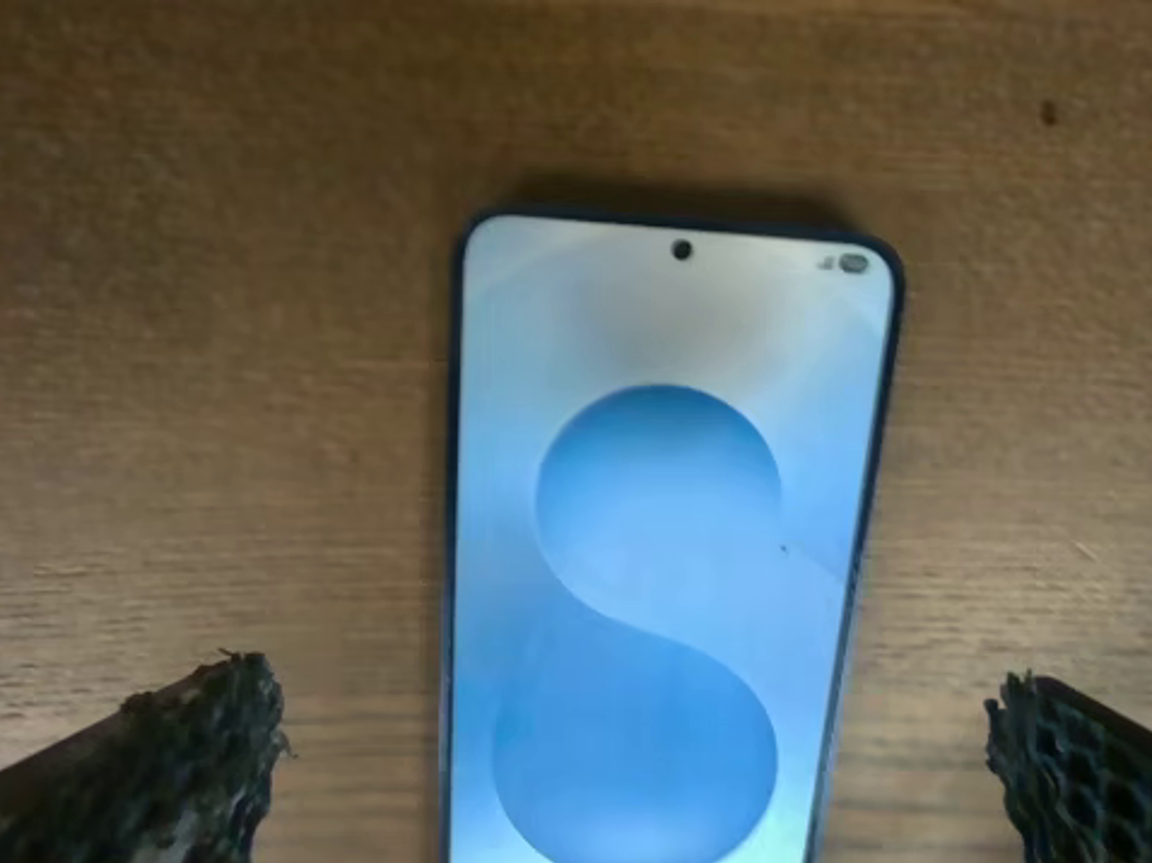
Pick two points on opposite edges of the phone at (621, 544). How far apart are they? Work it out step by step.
Physical size ≈ 7.4 cm
Endpoints: (451, 537), (858, 555)
Size in the image = √((858 − 451)² + (555 − 537)²) = 407 px
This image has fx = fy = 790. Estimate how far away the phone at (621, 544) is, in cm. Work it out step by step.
Distance from the camera = focal length × physical size / size in the image = 790 × 7.4 / 407 = 14.4 cm
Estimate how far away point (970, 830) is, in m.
0.168
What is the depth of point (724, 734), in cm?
15.1
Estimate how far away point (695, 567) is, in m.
0.143
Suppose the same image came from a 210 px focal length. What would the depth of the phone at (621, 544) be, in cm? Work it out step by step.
Distance from the camera = focal length × physical size / size in the image = 210 × 7.4 / 407 = 3.8 cm
